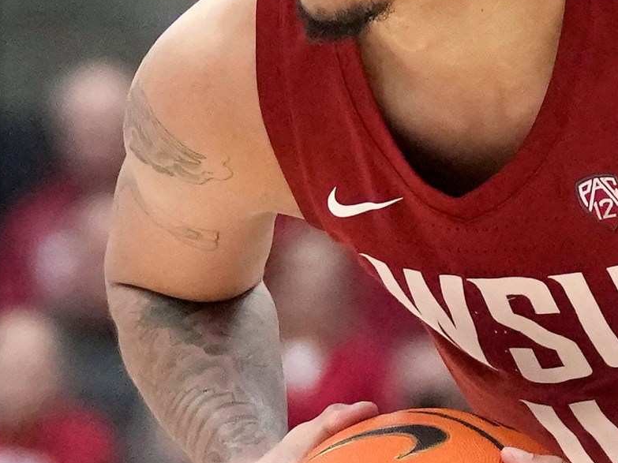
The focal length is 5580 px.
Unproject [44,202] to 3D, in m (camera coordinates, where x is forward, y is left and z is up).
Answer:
(17.73, 0.84, 0.09)

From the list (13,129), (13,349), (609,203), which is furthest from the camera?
(13,129)

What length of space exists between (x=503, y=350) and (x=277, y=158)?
374 mm

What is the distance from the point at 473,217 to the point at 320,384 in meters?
8.87

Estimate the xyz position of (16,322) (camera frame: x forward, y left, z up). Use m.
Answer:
(15.79, 0.83, -0.26)

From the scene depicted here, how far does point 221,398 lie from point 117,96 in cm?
970

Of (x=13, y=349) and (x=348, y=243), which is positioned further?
(x=13, y=349)

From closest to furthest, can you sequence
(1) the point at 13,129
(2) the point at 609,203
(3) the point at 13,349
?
1. (2) the point at 609,203
2. (3) the point at 13,349
3. (1) the point at 13,129

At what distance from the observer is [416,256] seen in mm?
6736

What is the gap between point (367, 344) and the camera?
15.6m

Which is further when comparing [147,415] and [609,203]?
[147,415]

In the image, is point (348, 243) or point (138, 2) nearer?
point (348, 243)

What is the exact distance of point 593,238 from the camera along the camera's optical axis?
6427 mm

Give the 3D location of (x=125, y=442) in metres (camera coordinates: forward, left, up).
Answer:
(16.39, 0.54, -0.62)

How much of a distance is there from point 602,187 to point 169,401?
1162 millimetres

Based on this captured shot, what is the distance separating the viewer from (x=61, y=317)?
56.1ft

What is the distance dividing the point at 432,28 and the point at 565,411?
0.69 m

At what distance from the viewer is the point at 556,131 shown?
6.37 metres

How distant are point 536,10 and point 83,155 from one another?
10.8 meters

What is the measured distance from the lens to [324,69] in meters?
6.68

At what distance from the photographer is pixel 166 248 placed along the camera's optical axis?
7.44 m

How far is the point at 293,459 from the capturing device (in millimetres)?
6432

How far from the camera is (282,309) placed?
15.8 m
